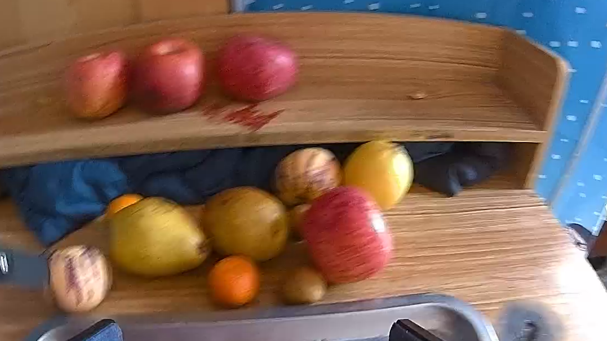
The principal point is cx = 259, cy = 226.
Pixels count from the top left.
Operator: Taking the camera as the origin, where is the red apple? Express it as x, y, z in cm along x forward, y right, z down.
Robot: [24.0, 5.2, 0.5]
